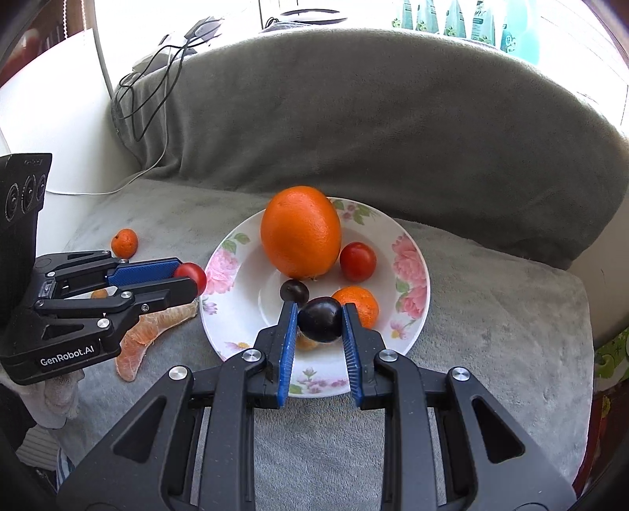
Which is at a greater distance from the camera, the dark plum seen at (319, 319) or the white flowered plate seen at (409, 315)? The white flowered plate.
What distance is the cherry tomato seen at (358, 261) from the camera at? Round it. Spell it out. Nineteen centimetres.
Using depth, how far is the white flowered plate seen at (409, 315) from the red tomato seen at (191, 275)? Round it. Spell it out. Fifteen centimetres.
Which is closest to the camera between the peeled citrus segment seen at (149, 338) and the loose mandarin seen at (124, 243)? The peeled citrus segment.
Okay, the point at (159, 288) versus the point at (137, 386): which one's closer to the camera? The point at (159, 288).
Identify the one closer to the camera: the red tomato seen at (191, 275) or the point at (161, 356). The red tomato seen at (191, 275).
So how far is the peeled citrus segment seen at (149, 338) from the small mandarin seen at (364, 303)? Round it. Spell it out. Nineteen centimetres.
